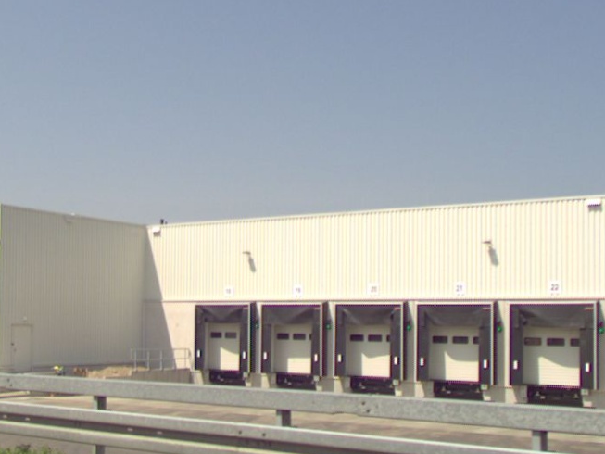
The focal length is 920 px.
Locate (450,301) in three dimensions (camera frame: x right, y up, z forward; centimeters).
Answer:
(636, -325, 4211)

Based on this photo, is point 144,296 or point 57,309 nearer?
point 57,309

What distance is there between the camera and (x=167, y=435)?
26.6 meters

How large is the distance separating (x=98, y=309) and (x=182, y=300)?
4.71m

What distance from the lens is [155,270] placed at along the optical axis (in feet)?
164

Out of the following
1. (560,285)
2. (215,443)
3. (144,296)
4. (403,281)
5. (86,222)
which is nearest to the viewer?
(215,443)

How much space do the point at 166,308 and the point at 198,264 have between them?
119 inches

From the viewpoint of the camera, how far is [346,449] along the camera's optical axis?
952 inches

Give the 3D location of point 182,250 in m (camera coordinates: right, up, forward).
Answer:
(-6.51, -1.20, 49.38)

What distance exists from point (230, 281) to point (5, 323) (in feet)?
39.6

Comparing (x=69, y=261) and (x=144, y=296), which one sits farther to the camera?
(x=144, y=296)

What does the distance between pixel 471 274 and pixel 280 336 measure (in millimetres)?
9979

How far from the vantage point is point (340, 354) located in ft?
143

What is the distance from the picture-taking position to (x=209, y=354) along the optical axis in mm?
48187

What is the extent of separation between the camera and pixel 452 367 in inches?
1660

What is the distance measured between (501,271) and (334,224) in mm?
8157

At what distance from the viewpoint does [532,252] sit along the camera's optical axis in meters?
40.9

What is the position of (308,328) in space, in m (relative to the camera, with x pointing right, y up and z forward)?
(0.17, -4.82, 45.67)

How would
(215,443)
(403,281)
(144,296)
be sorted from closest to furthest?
1. (215,443)
2. (403,281)
3. (144,296)

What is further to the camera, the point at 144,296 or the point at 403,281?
the point at 144,296

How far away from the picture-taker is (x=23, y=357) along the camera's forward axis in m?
41.8

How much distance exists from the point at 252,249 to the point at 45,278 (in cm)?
1056

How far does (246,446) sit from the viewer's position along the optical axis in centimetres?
2458
